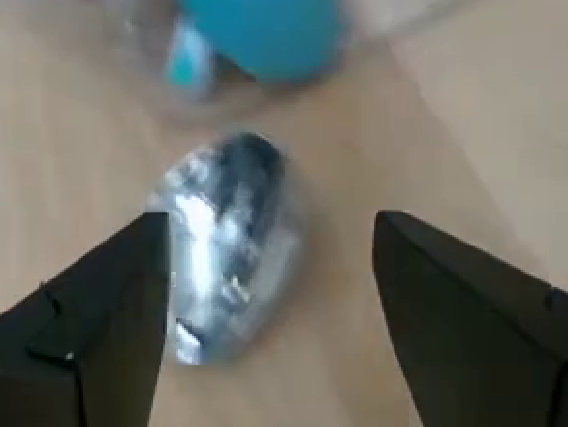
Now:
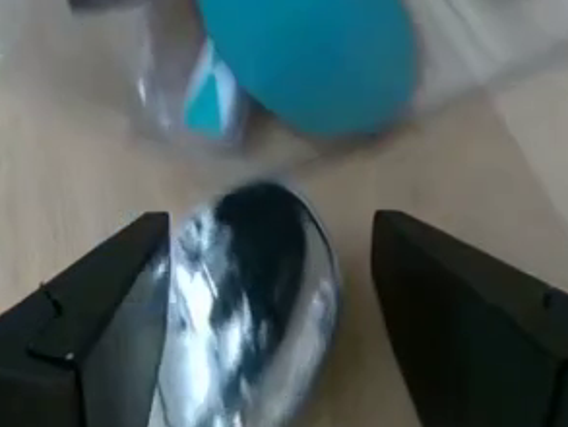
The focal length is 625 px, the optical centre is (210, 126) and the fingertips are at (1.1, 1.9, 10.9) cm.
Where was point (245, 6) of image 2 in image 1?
out of view
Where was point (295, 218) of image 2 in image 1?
[269, 162]
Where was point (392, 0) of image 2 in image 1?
out of view
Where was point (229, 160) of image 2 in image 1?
[203, 107]
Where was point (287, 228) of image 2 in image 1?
[261, 167]
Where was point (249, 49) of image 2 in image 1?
[216, 21]
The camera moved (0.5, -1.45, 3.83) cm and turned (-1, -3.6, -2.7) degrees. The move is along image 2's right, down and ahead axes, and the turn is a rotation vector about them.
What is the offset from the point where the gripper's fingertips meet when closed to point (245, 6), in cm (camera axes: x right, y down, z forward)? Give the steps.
Same point in image 1: out of view, so can't triangulate
Depth by eye: about 12.2 cm
Right of the camera = (x - centre x) * depth / focal length = (245 - 210) * 12.2 / 625 = 0.7 cm
Down from the camera = (y - centre y) * depth / focal length = (6 - 126) * 12.2 / 625 = -2.3 cm
Offset = (right, down, depth) - fingertips = (0.7, -2.3, 12.2) - (1.1, 1.9, 10.9) = (-0.4, -4.2, 1.3) cm
Between the fingers? no
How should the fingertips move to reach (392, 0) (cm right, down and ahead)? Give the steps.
Same point in image 1: out of view, so can't triangulate
Depth by eye: about 12.2 cm
Right of the camera = (x - centre x) * depth / focal length = (392 - 210) * 12.2 / 625 = 3.6 cm
Down from the camera = (y - centre y) * depth / focal length = (0 - 126) * 12.2 / 625 = -2.5 cm
Offset = (right, down, depth) - fingertips = (3.6, -2.5, 12.2) - (1.1, 1.9, 10.9) = (2.5, -4.4, 1.3) cm
Between the fingers? no
